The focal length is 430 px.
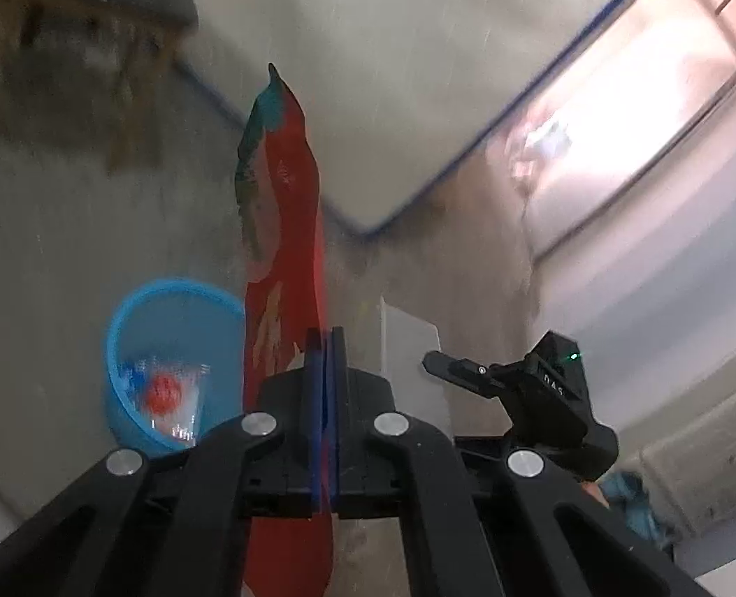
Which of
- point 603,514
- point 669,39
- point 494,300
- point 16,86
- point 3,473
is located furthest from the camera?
point 669,39

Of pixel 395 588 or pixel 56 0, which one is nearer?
pixel 56 0

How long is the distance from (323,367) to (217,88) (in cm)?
136.0

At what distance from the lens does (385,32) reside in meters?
1.013

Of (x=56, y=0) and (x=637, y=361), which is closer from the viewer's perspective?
(x=56, y=0)

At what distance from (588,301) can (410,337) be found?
191.4 centimetres

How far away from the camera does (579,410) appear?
273 millimetres

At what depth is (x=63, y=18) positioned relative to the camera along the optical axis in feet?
2.906

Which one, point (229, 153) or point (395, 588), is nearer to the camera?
point (395, 588)

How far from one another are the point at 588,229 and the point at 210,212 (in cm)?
226.9

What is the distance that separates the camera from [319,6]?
997 mm

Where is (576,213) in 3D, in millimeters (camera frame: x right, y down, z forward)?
(1406, -520, 2590)

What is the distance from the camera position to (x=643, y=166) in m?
2.191

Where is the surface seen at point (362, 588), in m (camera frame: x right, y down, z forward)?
(0.005, 0.608, 0.746)

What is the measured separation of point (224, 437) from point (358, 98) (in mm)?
1207

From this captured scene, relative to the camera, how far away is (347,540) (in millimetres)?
789

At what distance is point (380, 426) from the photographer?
3.21 inches

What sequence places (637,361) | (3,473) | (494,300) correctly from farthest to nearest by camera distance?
(494,300), (637,361), (3,473)

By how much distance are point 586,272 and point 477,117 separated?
1.379 m

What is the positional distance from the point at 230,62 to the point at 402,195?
0.683 m

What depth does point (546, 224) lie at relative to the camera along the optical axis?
283.7 centimetres

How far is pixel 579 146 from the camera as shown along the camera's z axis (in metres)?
3.150

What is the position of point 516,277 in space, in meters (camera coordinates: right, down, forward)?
(0.803, -0.096, 2.233)
